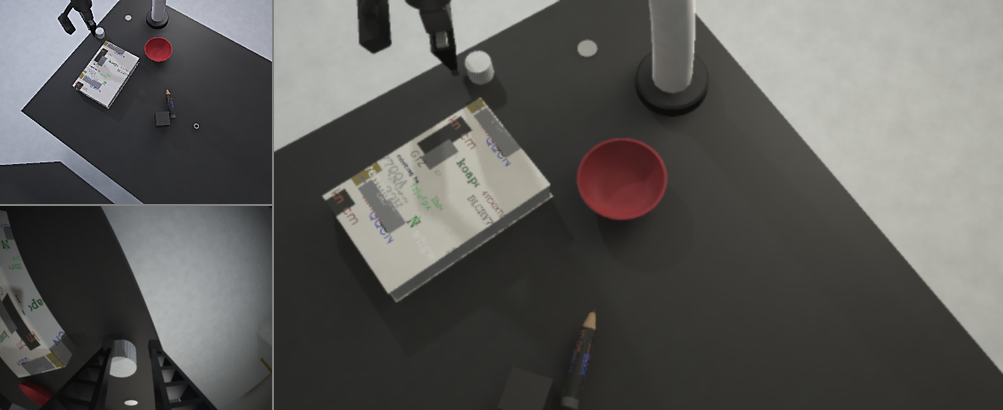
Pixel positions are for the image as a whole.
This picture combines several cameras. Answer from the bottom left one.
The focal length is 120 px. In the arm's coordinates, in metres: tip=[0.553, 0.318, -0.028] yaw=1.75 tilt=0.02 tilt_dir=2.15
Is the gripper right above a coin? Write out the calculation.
Coin: at (131, 402)
Going straight down, the gripper lands at: (131, 329)
Offset right in the picture ~ 0.002 m
Offset up in the picture ~ -0.162 m
Picture right, in the arm's axes = (cos(yaw), sin(yaw)) = (cos(1.75), sin(1.75)) = (-0.178, 0.984)
Picture up, in the arm's axes = (-sin(yaw), cos(yaw)) = (-0.984, -0.178)
Move = offset right * picture right + offset up * picture up = 0.002 * (-0.178, 0.984) + (-0.162) * (-0.984, -0.178) = (0.159, 0.031) m
New position = tip + move = (0.553, 0.318) + (0.159, 0.031) = (0.712, 0.349) m
Length of the move = sqrt(0.159**2 + 0.031**2) = 0.162 m
Lined up (within 0.02 m)? 0.162 >= 0.02, so no
